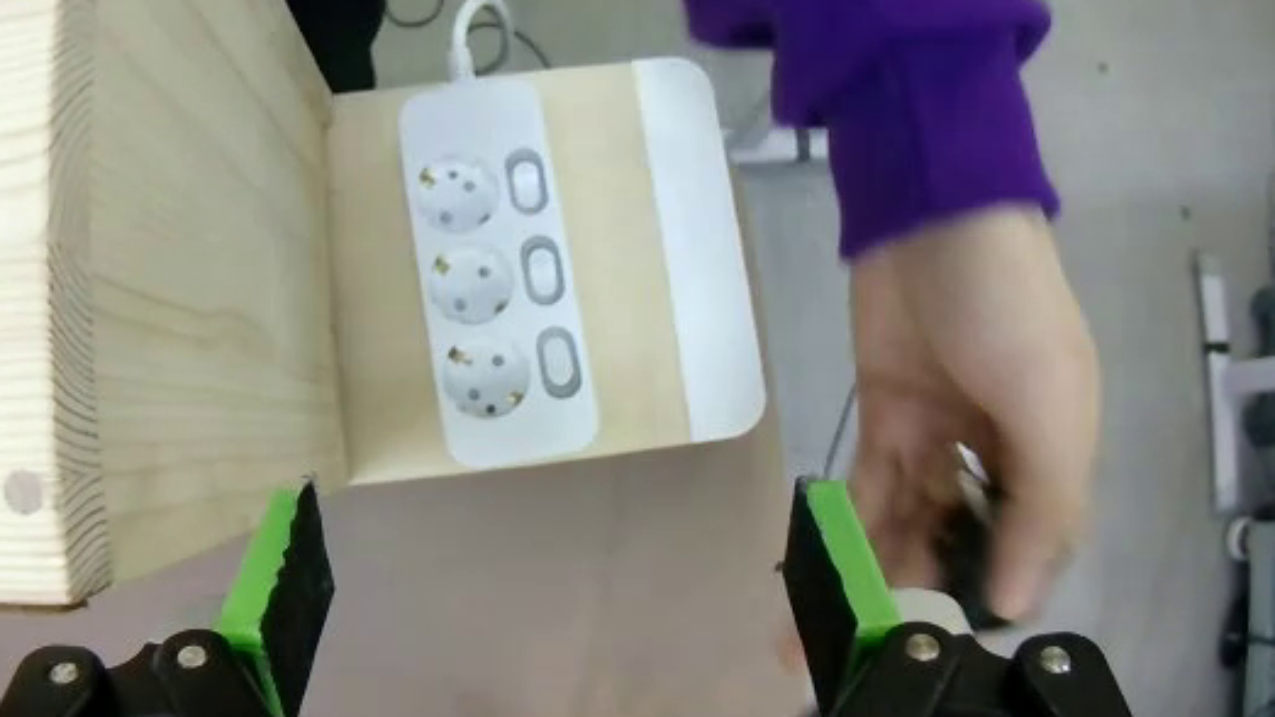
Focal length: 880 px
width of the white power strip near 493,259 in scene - 68 mm
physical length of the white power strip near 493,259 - 178 mm
